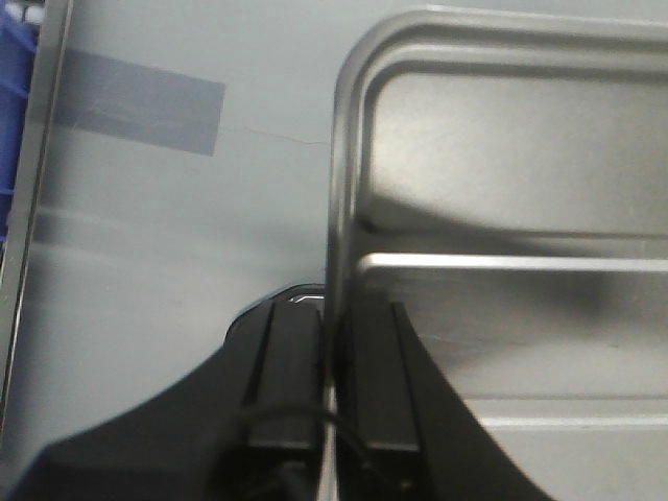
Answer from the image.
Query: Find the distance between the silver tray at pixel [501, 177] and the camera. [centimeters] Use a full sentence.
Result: The silver tray at pixel [501, 177] sits 13.4 centimeters from the camera.
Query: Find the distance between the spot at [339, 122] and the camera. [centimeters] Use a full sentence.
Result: The spot at [339, 122] sits 12.6 centimeters from the camera.
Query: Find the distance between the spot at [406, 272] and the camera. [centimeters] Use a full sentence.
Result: The spot at [406, 272] sits 13.5 centimeters from the camera.
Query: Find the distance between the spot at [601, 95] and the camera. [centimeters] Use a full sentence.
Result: The spot at [601, 95] sits 13.3 centimeters from the camera.
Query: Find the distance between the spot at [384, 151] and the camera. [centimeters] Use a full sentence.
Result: The spot at [384, 151] sits 13.2 centimeters from the camera.
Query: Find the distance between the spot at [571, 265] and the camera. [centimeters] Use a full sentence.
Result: The spot at [571, 265] sits 14.0 centimeters from the camera.
